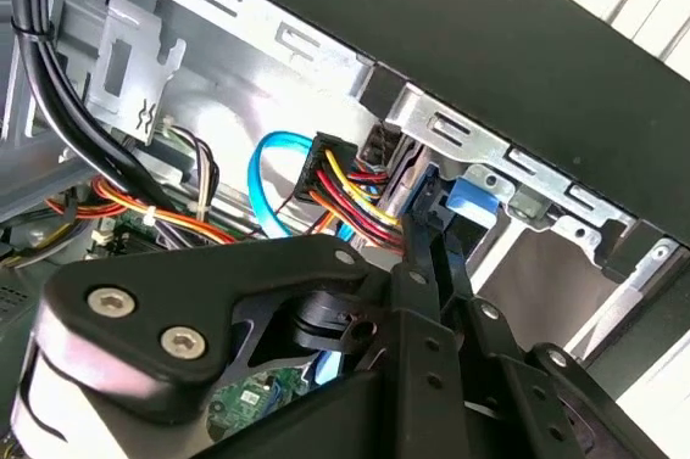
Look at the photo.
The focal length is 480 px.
Operator: Hey, how wide's the blue bracket? I need it in inches.
Robot: about 0.4 in
Operator: what length is the blue bracket
I need it in inches.
Robot: about 0.6 in
